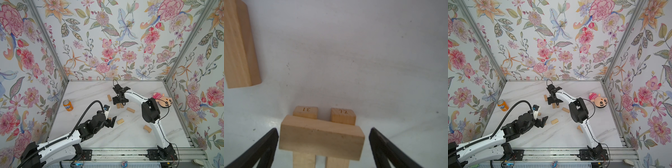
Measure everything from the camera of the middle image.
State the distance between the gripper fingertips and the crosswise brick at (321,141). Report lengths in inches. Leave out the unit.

0.4

